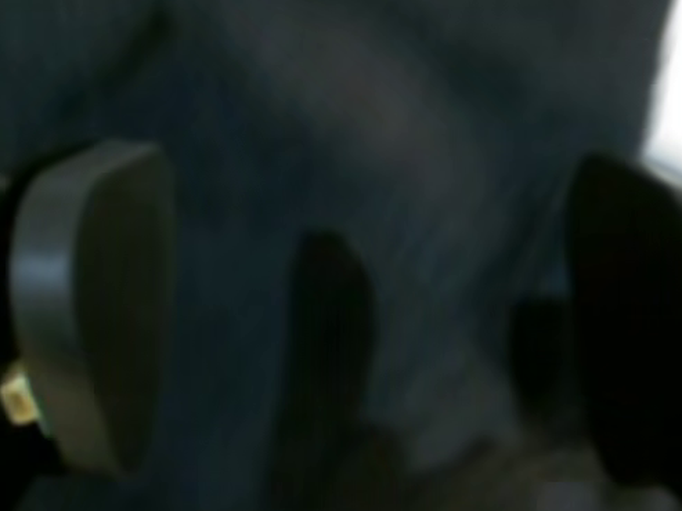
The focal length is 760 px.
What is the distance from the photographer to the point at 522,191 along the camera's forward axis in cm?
18.1

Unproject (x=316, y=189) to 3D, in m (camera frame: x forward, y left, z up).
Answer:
(0.191, 0.006, 0.016)

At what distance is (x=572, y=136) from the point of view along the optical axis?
0.178 m

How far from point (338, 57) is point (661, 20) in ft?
0.248

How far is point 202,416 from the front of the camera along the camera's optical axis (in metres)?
0.202

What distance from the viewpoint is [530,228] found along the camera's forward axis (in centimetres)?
18.2

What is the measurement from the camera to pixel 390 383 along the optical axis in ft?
0.629

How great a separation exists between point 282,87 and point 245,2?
0.023 m

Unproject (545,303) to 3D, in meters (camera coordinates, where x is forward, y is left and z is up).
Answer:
(0.183, -0.050, -0.012)

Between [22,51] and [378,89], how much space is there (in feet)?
0.315

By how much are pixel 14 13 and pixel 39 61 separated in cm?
1.4

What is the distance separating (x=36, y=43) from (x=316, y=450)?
0.130 meters

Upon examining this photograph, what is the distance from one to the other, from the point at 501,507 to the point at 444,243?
68mm

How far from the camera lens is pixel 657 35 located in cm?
17.2

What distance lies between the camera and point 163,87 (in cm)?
19.7

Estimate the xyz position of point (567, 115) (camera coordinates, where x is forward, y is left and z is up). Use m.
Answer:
(0.178, -0.053, 0.033)

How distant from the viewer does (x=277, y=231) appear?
19.4 cm

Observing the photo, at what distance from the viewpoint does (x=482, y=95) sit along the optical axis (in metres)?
0.181
